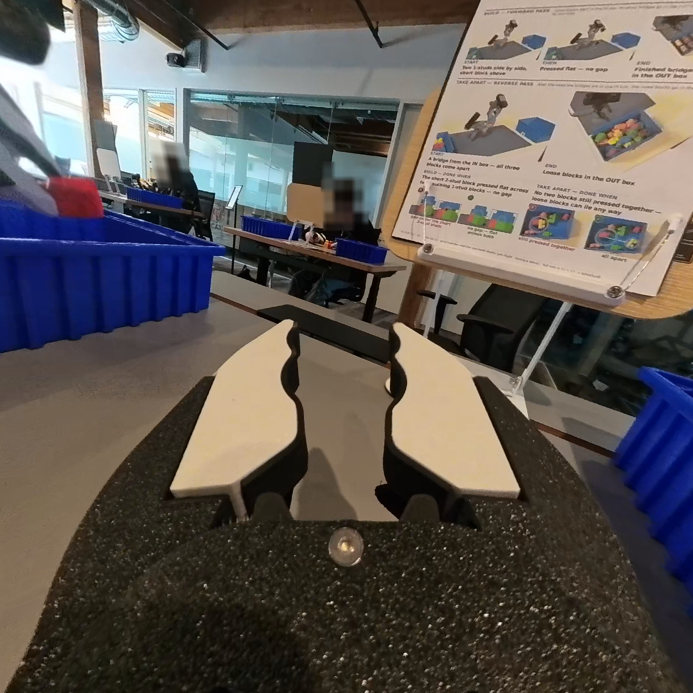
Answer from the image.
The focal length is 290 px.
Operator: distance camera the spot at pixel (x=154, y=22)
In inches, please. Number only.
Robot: 157.4
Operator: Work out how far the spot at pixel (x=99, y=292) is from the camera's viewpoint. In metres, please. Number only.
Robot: 0.312
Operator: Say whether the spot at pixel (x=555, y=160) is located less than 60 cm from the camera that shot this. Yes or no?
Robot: Yes.
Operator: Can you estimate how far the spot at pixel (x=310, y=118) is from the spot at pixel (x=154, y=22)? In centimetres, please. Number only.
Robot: 250.9
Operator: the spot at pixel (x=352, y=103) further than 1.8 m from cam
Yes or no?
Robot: Yes.
